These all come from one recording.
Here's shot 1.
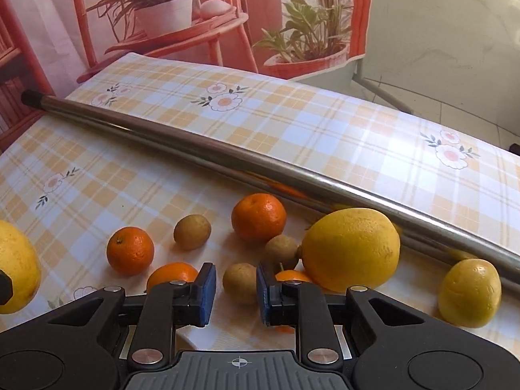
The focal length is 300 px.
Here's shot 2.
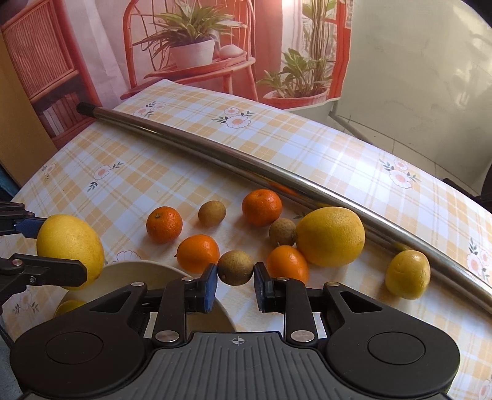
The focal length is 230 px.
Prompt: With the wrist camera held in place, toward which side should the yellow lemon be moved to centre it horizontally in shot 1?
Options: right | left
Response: left

